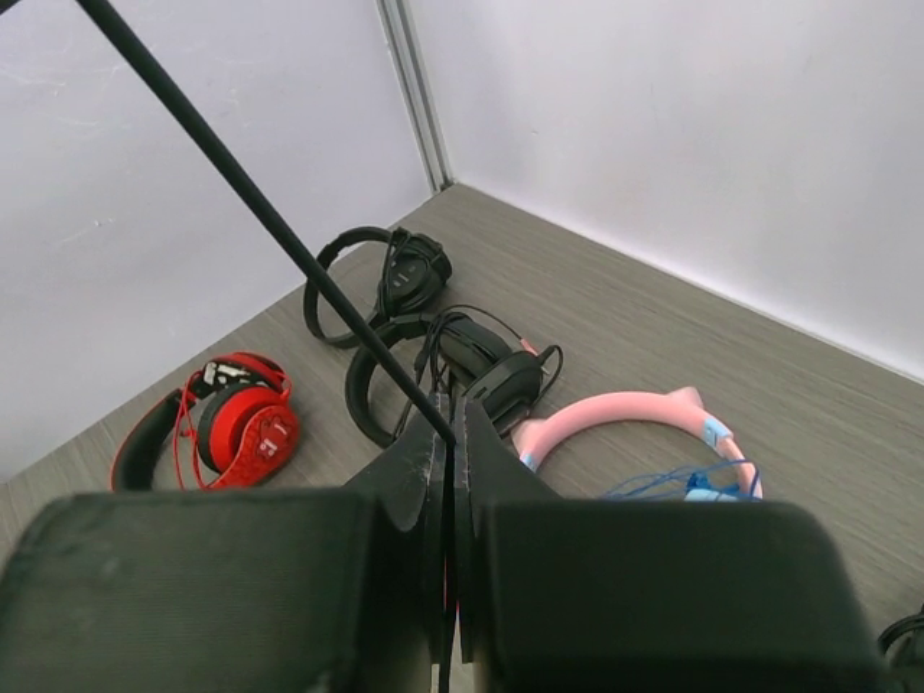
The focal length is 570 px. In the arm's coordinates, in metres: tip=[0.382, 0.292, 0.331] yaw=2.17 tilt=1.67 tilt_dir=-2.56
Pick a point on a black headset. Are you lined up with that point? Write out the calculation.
Black headset: at (501, 376)
Going straight down, the gripper lands: below the picture
Gap right in the picture ≈ -0.015 m
Gap up in the picture ≈ 0.231 m
Picture right, in the arm's axes = (cos(yaw), sin(yaw)) = (cos(2.17), sin(2.17)) = (-0.564, 0.826)
Picture up, in the arm's axes = (-sin(yaw), cos(yaw)) = (-0.826, -0.564)
Move = gap right × picture right + gap up × picture up = -0.015 × (-0.564, 0.826) + 0.231 × (-0.826, -0.564) = (-0.182, -0.143) m
Target = tip + move = (0.382, 0.292) + (-0.182, -0.143) = (0.200, 0.149) m
Distance to move = √((-0.182)² + (-0.143)²) = 0.231 m
Lined up (within 0.02 m)? 0.231 ≥ 0.02, so no
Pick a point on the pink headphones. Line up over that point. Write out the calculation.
Pink headphones: at (679, 410)
Going straight down, the gripper lands: below the picture
Gap right in the picture ≈ 0.127 m
Gap up in the picture ≈ 0.205 m
Picture right, in the arm's axes = (cos(yaw), sin(yaw)) = (cos(2.17), sin(2.17)) = (-0.564, 0.826)
Picture up, in the arm's axes = (-sin(yaw), cos(yaw)) = (-0.826, -0.564)
Move = gap right × picture right + gap up × picture up = 0.127 × (-0.564, 0.826) + 0.205 × (-0.826, -0.564) = (-0.241, -0.011) m
Target = tip + move = (0.382, 0.292) + (-0.241, -0.011) = (0.141, 0.281) m
Distance to move = √((-0.241)² + (-0.011)²) = 0.241 m
Lined up to begin with (within 0.02 m)? 0.241 ≥ 0.02, so no
